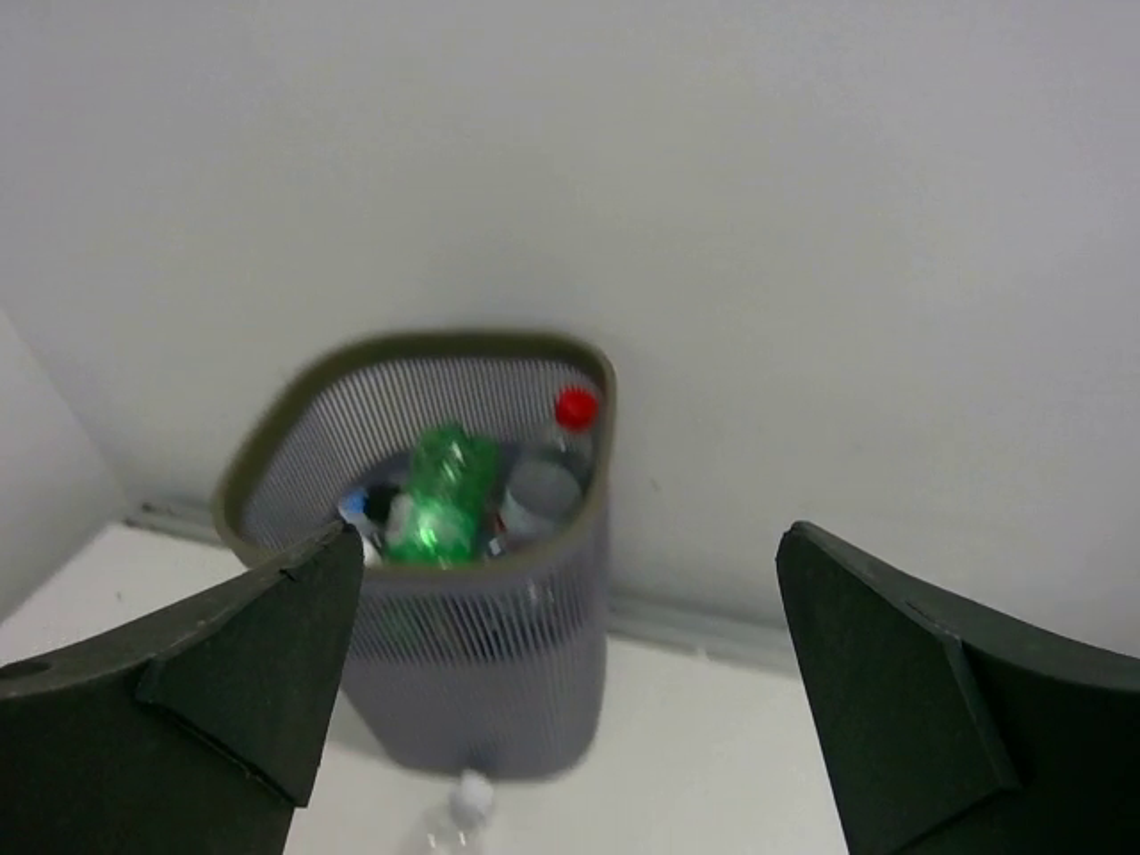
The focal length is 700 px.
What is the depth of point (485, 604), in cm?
40.5
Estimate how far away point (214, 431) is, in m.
0.824
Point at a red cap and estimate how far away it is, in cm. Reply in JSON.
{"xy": [576, 408], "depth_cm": 52.9}
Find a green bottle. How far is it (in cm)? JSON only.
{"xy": [440, 508], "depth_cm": 47.7}
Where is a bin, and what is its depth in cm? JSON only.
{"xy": [476, 659], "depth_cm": 44.5}
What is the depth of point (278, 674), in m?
0.106
